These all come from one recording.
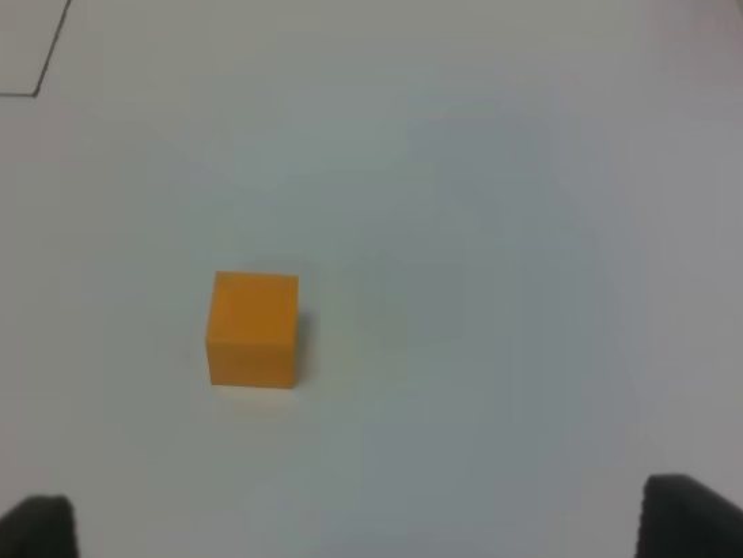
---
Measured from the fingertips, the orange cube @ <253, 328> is 26.1 cm away.
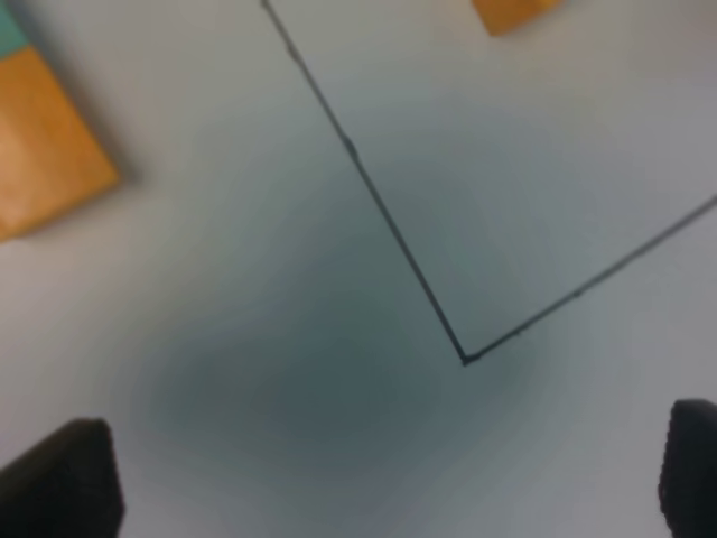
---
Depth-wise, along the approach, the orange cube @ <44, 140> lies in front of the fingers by 9.1 cm.
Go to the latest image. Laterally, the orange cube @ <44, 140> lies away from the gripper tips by 8.6 cm to the left.
